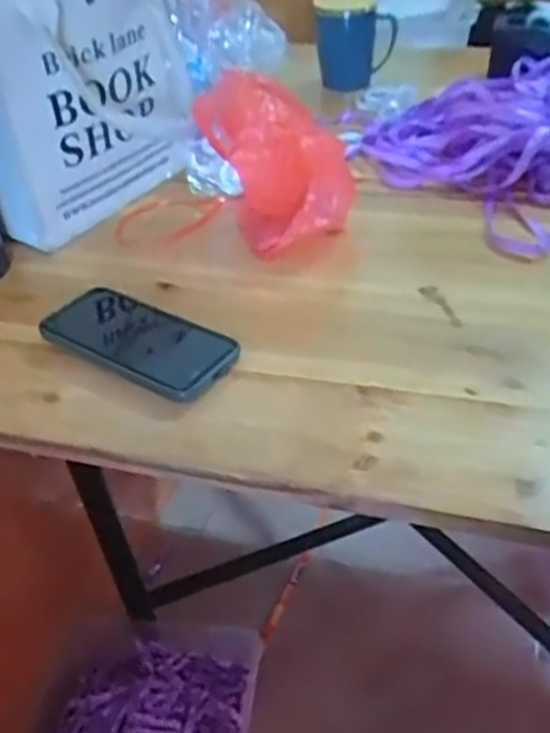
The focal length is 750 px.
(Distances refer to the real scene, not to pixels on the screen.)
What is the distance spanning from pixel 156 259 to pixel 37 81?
0.189 m

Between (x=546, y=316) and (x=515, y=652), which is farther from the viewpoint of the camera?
(x=515, y=652)

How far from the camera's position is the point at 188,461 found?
526mm

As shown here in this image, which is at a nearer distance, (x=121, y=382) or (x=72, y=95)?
(x=121, y=382)

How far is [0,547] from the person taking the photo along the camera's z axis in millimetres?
876

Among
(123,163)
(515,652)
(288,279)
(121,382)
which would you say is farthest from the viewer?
(515,652)

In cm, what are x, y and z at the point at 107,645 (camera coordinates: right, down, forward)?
(-24.1, 40.1, 105.8)

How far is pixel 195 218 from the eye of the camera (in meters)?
0.801

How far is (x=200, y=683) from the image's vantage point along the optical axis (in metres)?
1.078

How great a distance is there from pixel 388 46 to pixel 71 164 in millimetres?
503

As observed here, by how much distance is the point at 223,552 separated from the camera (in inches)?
53.12

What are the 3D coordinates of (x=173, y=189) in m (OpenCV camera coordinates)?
(-0.113, -0.195, 0.836)

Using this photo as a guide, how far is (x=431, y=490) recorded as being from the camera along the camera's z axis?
486mm

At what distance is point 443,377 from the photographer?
0.569 m

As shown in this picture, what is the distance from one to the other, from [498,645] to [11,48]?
1.055 metres

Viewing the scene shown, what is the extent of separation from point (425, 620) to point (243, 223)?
30.67 inches

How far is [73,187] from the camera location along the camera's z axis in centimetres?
76.9

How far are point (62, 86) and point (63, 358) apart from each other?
0.267 meters

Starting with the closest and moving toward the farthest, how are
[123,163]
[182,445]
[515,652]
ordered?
[182,445]
[123,163]
[515,652]

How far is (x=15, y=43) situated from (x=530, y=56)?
2.191ft

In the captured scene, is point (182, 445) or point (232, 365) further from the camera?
point (232, 365)

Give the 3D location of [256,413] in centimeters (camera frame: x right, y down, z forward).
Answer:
(-1.4, 3.5, 55.9)

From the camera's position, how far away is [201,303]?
69.0 centimetres
